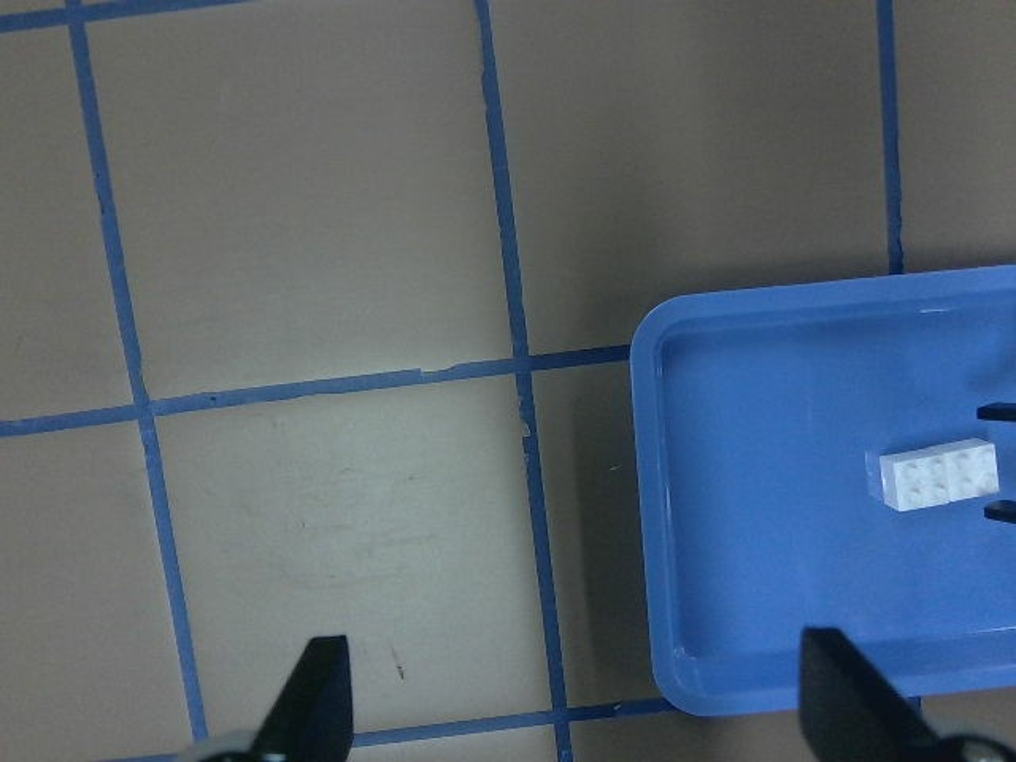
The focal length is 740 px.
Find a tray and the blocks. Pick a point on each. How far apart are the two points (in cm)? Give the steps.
Tray: at (748, 524), depth ≈ 48.0 cm
Blocks: at (940, 473), depth ≈ 45.9 cm
Gap in the image plane ≈ 11.9 cm
Depth gap = 48.0 - 45.9 = 2.1 cm
Distance = sqrt(gap in the image plane^2 + depth gap^2) = sqrt(11.9^2 + 2.1^2) = 12.1 cm
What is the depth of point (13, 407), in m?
0.464
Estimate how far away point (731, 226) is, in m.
0.458
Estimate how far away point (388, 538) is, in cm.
47.9
